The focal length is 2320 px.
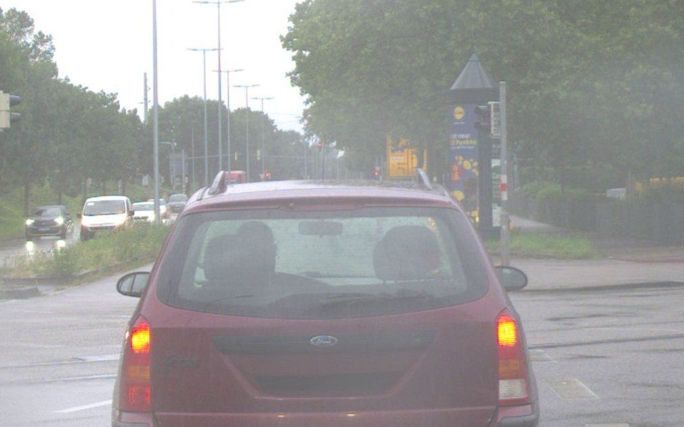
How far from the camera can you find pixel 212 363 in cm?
818

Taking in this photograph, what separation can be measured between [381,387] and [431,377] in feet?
0.59

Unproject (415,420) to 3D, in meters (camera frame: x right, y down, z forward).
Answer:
(0.26, 0.72, 8.15)

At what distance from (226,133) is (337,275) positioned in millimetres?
642

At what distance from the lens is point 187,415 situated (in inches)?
322

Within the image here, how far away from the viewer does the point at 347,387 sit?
324 inches

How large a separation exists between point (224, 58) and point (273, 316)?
94cm

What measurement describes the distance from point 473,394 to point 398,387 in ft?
0.88

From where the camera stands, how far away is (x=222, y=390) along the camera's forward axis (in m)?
8.18

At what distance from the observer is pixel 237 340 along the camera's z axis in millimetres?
8233

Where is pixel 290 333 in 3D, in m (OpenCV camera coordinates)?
(-0.18, 0.42, 8.21)

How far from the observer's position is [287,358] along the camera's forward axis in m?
8.15

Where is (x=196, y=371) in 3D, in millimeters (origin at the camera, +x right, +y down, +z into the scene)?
(-514, 557, 8204)

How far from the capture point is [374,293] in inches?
326

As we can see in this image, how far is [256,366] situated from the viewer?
8179 millimetres

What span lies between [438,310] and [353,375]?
38 centimetres

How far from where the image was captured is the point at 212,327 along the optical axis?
8.17 meters
